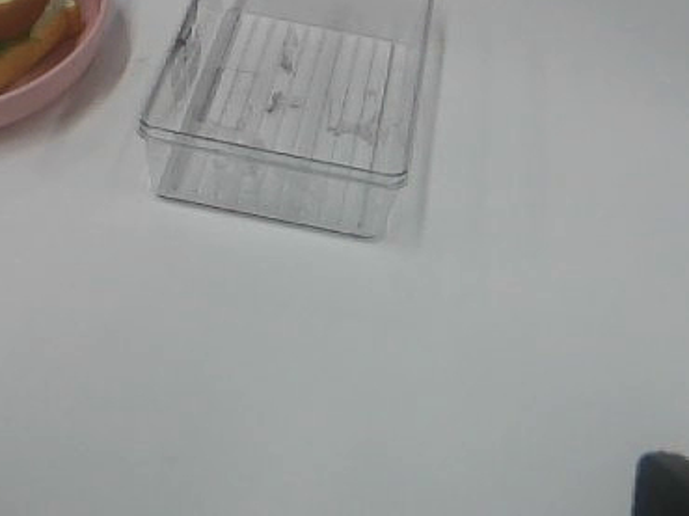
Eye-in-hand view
Question: Distance from pixel [449, 418] to pixel [323, 326]? Use inches. No need to be exact.
Answer: The segment joining pixel [323, 326] and pixel [449, 418] has a length of 3 inches.

Question: Between pixel [449, 418] and pixel [213, 77], which is at greater depth?
Answer: Of pixel [449, 418] and pixel [213, 77], the more distant from the viewpoint is pixel [213, 77].

Question: In this picture, how far from the camera is pixel [99, 338]? Use inches. No need to be exact.
Answer: Pixel [99, 338] lies at roughly 16 inches from the camera.

Question: what depth is pixel [615, 470] at
Use inches. No need to be exact.
Answer: The z-distance from the camera to pixel [615, 470] is 16 inches.

Question: Find the depth of pixel [77, 272]. Use inches. No need to be exact.
Answer: The distance from the camera to pixel [77, 272] is 17 inches.

Question: Could you estimate how far pixel [202, 377] is from the camera? Use inches. No need to be exact.
Answer: Along the camera's viewing axis, pixel [202, 377] is 16 inches out.

